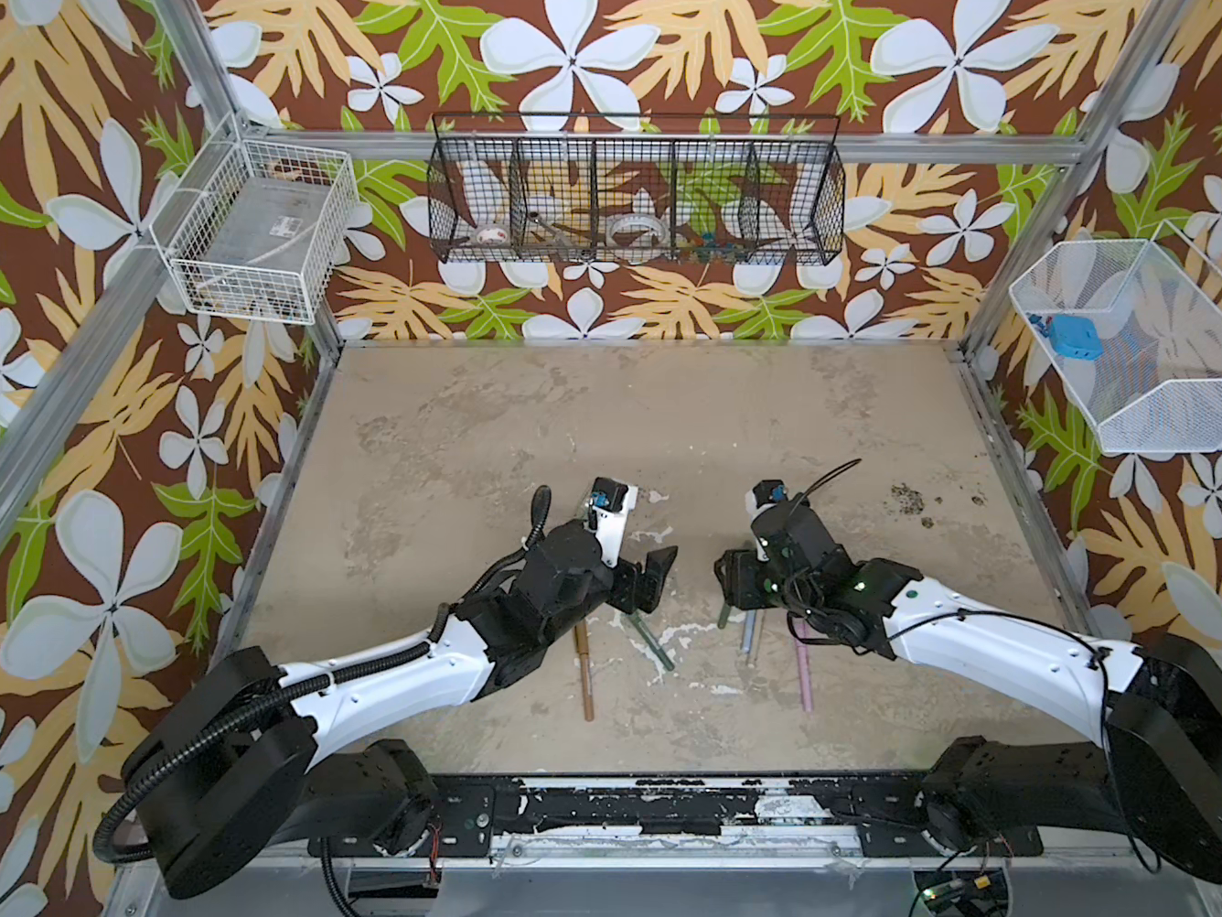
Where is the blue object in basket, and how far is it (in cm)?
(1073, 338), 86.7 cm
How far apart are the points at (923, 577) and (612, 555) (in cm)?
31.0
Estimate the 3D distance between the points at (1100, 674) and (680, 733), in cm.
49.1
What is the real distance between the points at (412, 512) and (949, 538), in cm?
80.5
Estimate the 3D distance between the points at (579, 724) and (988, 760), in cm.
44.6
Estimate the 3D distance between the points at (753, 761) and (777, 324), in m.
0.739
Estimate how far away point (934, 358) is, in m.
1.224
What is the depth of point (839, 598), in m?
0.622
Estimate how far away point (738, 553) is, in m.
0.771
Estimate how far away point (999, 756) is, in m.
0.626
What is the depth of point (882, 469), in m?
1.064
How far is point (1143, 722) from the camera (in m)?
0.423
